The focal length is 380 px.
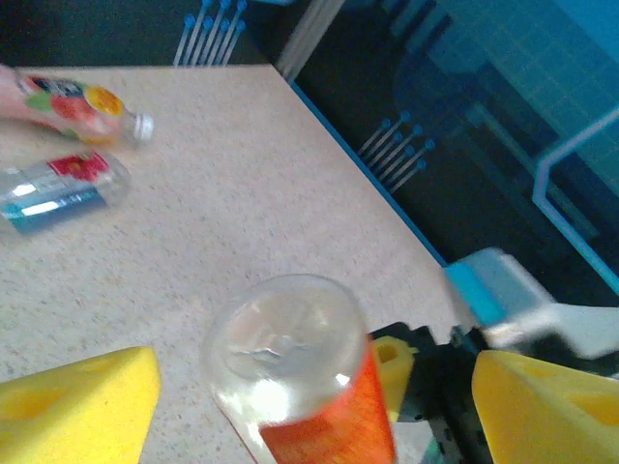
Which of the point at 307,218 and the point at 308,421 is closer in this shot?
the point at 308,421

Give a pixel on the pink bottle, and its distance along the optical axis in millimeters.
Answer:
(68, 101), 411 millimeters

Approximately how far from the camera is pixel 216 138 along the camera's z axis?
60.2 centimetres

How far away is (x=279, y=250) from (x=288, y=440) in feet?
1.413

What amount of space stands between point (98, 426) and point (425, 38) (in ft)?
2.480

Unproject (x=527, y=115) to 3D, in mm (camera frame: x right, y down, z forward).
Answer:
(363, -193, 620)

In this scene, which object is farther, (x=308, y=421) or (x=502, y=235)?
(x=502, y=235)

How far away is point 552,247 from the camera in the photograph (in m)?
0.666

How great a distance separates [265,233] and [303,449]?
0.440 meters

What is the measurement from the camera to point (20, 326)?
329mm

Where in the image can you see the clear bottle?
(58, 188)

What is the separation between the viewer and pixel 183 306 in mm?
419

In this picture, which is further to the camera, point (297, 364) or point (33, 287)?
point (33, 287)

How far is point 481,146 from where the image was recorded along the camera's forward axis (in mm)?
679

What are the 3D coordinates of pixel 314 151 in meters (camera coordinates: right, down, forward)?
(0.010, -0.156, 0.734)

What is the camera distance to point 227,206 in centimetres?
53.6

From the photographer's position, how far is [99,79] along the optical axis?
21.07 inches

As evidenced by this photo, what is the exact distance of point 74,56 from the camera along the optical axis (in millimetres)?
509

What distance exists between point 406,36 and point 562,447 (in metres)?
0.754
